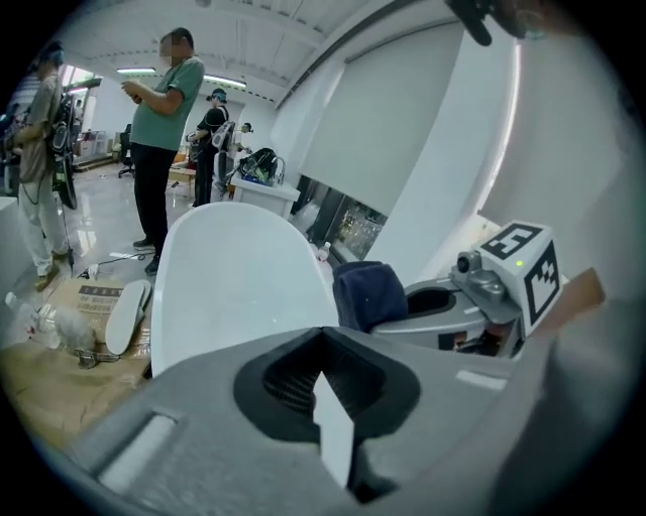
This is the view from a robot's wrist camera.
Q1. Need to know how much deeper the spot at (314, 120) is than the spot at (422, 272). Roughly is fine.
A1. Around 106 centimetres, I think.

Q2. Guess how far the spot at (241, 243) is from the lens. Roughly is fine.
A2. About 87 centimetres from the camera.

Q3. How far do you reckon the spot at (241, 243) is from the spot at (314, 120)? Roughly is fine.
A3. My estimate is 170 centimetres.

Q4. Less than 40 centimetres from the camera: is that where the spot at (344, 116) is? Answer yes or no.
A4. No

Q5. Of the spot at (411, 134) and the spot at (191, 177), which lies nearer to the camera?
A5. I'd say the spot at (411, 134).

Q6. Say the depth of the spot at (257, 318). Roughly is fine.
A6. About 85 centimetres from the camera.

